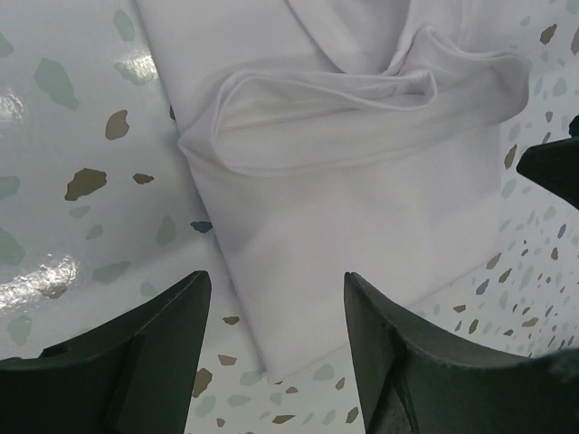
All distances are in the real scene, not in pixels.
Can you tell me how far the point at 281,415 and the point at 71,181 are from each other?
0.208 m

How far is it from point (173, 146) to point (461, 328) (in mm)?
303

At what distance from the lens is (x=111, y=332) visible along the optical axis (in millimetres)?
83

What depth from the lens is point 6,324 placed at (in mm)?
157

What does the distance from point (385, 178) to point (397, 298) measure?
0.328 ft

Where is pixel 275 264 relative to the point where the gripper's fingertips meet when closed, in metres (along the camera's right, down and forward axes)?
(-0.004, 0.002, 0.064)

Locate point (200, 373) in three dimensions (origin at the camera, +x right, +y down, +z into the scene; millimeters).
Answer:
(-57, 93, 212)

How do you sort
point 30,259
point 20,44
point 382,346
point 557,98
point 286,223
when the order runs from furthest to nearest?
point 557,98
point 286,223
point 30,259
point 20,44
point 382,346

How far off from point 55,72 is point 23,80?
1.2cm

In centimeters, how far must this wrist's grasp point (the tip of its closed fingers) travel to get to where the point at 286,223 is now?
6.3

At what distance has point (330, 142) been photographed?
205 millimetres

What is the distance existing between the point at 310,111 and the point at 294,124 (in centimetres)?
1.2

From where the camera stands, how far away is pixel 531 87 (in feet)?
0.894

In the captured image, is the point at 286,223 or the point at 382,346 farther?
the point at 286,223

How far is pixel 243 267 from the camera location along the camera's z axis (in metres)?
0.203

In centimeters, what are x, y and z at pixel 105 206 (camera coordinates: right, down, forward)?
(-8.7, -0.6, 16.1)

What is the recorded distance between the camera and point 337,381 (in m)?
0.271

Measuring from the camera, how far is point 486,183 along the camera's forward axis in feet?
0.927

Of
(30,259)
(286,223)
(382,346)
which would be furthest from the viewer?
(286,223)

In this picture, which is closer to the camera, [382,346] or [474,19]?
[382,346]

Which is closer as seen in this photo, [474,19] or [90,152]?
[90,152]

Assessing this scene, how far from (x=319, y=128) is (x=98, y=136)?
11.1cm

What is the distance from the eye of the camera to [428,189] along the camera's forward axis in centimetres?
25.4

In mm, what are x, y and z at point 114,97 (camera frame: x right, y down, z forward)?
(-77, -53, 150)

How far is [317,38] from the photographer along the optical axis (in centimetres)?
18.2

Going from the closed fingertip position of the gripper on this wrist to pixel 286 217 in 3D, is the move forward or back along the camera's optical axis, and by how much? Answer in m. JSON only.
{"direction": "forward", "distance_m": 0.058}

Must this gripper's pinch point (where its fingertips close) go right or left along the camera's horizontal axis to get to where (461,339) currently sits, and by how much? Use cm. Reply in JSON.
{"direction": "right", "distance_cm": 4.6}
